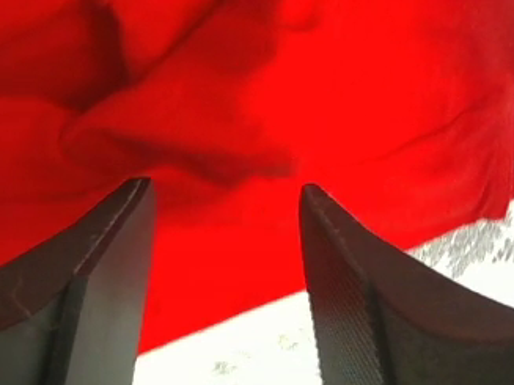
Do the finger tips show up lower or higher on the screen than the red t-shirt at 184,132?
lower

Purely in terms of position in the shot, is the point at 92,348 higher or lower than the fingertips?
lower

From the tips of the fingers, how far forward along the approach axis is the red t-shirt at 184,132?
1.9 centimetres

